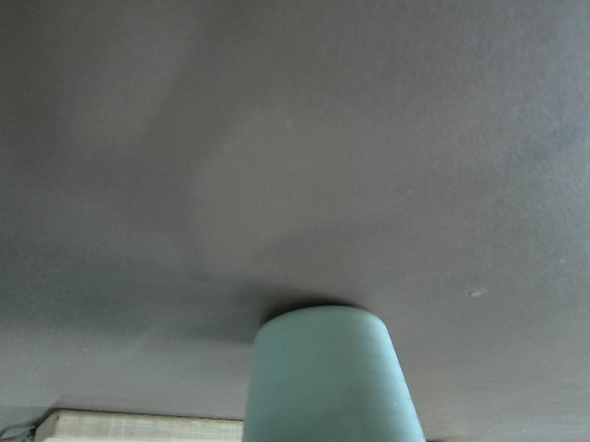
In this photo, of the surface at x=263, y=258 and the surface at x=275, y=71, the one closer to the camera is the surface at x=275, y=71.
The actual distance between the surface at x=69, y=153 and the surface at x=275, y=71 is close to 2 in.
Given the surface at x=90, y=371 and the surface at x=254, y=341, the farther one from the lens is the surface at x=90, y=371.
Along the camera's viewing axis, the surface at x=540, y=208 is 5 in out.
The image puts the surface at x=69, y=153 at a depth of 4 in.
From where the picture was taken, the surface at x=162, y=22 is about 3 in away.
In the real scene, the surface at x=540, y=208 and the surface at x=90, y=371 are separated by 9 in, point to point.
